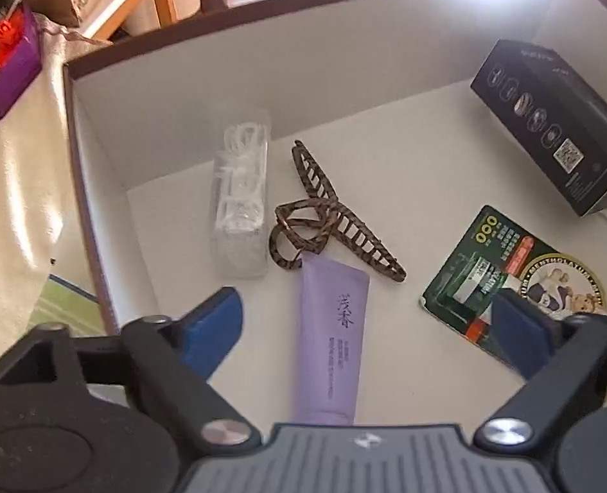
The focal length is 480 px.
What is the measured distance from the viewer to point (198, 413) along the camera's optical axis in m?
0.071

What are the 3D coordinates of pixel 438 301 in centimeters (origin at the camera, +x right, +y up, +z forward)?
(7.8, -3.4, 27.4)

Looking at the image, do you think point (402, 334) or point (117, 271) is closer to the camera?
point (117, 271)

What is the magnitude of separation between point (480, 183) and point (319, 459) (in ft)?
0.936

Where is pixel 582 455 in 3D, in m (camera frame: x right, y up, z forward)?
(0.036, -0.030, 0.052)

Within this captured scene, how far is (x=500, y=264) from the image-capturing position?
0.285m

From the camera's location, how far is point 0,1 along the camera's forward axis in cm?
72.1

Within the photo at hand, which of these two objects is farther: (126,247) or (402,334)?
(402,334)

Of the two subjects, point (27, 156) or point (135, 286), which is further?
point (27, 156)

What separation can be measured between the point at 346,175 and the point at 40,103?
64.2cm

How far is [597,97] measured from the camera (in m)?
0.286

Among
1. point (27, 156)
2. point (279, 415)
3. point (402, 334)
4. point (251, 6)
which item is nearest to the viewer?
point (251, 6)

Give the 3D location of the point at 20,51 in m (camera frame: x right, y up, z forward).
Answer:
(-0.506, 0.311, 0.674)

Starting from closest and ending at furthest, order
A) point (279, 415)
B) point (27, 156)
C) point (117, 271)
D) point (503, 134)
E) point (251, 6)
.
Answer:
point (117, 271) < point (251, 6) < point (279, 415) < point (503, 134) < point (27, 156)

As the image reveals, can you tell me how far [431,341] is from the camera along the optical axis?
26.6cm

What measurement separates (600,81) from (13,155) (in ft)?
2.543

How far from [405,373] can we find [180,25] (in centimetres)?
22.0

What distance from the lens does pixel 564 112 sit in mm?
253

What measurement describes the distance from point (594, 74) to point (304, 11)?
0.734 ft

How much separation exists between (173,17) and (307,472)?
140.7 cm

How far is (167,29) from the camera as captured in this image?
0.695ft

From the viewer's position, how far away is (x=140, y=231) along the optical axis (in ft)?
0.954

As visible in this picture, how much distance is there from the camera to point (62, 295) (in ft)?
0.905
